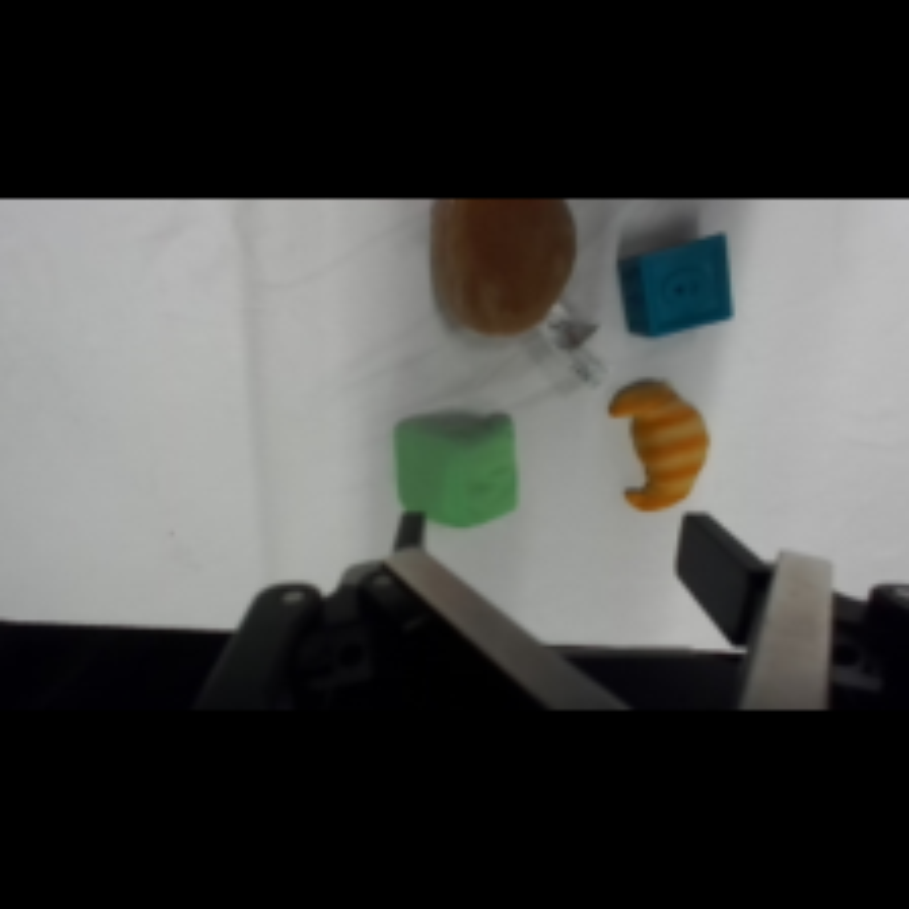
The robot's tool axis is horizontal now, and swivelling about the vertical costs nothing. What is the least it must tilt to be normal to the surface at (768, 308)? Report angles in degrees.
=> 90
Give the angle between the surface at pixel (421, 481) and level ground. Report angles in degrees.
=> 36
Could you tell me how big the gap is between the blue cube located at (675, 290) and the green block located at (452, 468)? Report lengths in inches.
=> 4
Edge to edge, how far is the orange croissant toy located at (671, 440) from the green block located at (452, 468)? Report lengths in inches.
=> 3
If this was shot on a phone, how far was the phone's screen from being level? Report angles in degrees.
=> 17
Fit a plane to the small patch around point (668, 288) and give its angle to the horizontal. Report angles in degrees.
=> 3
